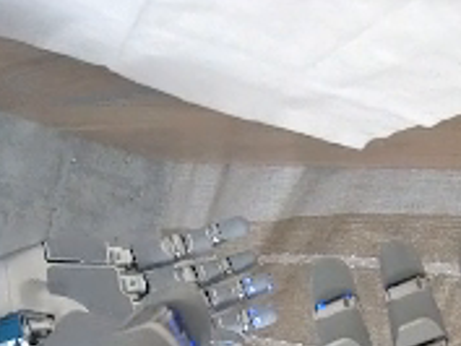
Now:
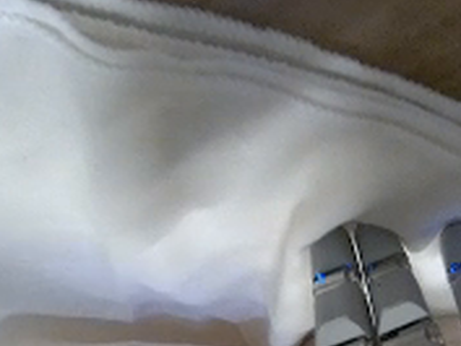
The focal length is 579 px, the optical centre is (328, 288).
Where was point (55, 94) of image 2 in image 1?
out of view
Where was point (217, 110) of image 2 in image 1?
out of view
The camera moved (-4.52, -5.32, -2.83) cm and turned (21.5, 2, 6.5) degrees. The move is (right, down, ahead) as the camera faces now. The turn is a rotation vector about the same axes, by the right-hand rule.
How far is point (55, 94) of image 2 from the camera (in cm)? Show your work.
Match in image 1: out of view, so can't triangulate
Depth by eye: about 13.8 cm
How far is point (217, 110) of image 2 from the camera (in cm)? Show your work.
Match in image 1: out of view, so can't triangulate
Depth by eye: about 14.0 cm
